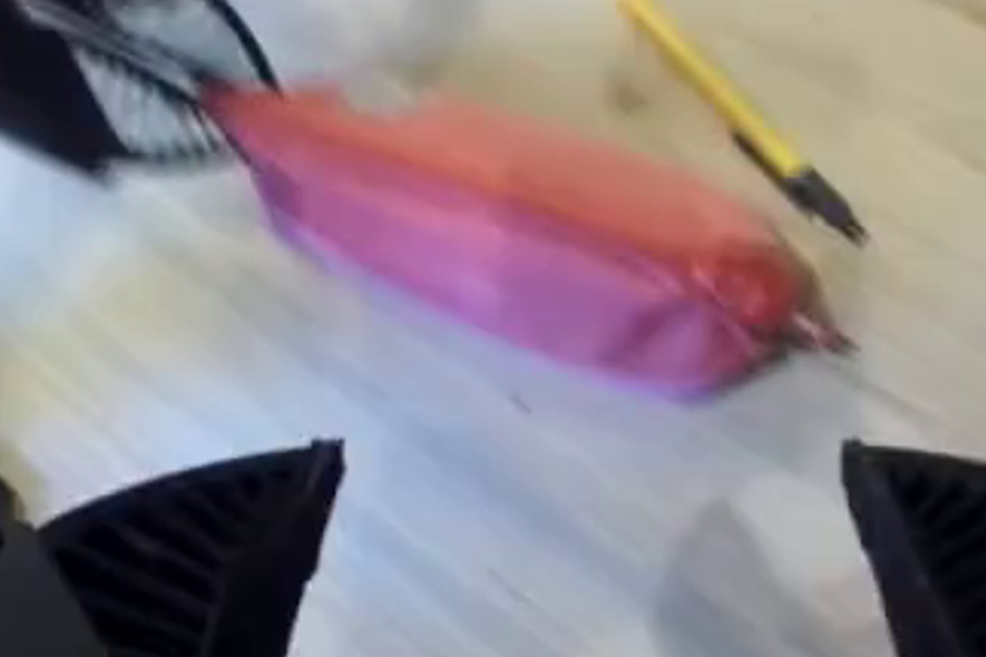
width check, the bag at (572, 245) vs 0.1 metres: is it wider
Nope
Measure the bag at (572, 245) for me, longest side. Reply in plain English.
I'd say 0.232 metres.
